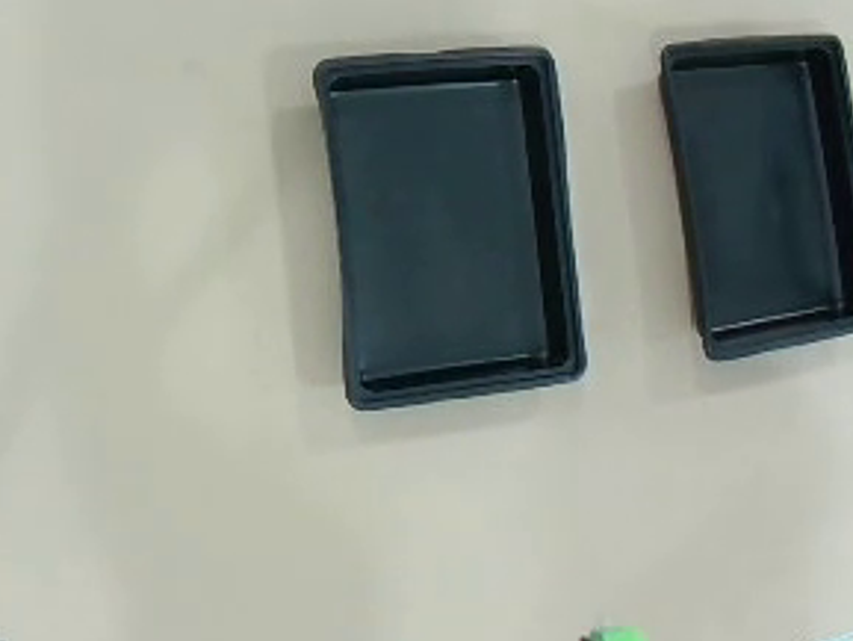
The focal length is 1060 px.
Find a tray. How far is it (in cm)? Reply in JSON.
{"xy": [444, 140], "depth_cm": 59.9}
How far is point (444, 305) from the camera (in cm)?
60.4
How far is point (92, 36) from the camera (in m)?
0.568
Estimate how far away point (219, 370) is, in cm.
58.9
